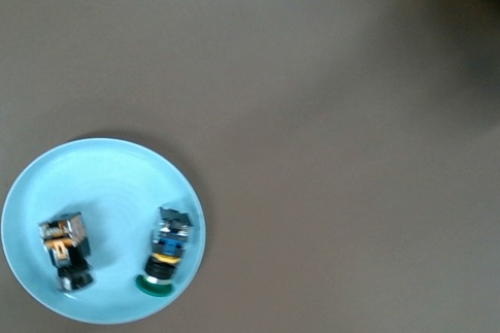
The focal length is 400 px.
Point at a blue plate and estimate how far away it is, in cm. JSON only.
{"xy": [113, 181], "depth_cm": 37.3}
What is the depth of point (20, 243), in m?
0.377
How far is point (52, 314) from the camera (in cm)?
41.1
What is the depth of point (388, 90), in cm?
37.2
